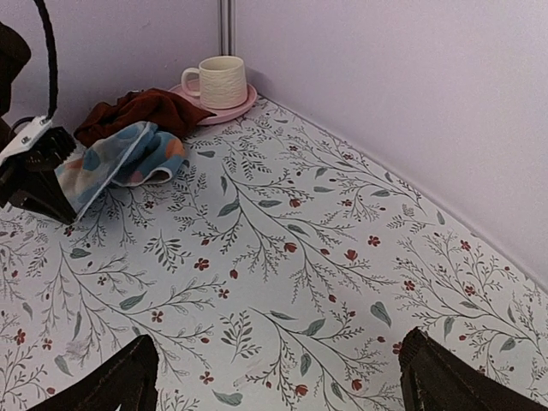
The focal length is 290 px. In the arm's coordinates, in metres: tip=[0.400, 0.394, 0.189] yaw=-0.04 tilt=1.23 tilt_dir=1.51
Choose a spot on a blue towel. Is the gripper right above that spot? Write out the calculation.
Blue towel: at (141, 154)
Spot straight below the gripper: (269, 405)
Gap right in the image ≈ -0.197 m
Gap up in the image ≈ 0.316 m
Image right, in the arm's axes = (cos(yaw), sin(yaw)) = (cos(-0.04), sin(-0.04)) = (0.999, -0.040)
Image up, in the arm's axes = (-sin(yaw), cos(yaw)) = (0.040, 0.999)
Move = gap right · image right + gap up · image up = -0.197 · (0.999, -0.040) + 0.316 · (0.040, 0.999) = (-0.184, 0.324) m
Target = tip + move = (0.400, 0.394) + (-0.184, 0.324) = (0.216, 0.718) m
Length of the move = √((-0.184)² + 0.324²) = 0.373 m
Lined up (within 0.02 m)? 0.373 ≥ 0.02, so no
